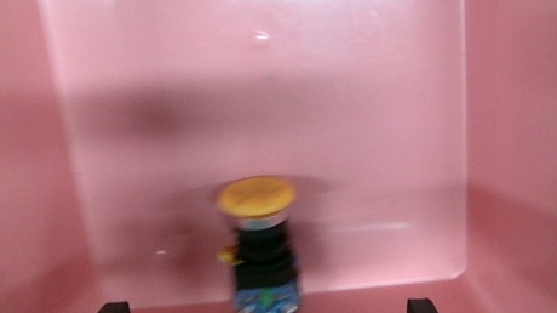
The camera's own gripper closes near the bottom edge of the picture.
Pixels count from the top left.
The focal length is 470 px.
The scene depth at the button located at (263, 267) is 244 mm.
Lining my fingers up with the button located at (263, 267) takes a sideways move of 8 mm to the left.
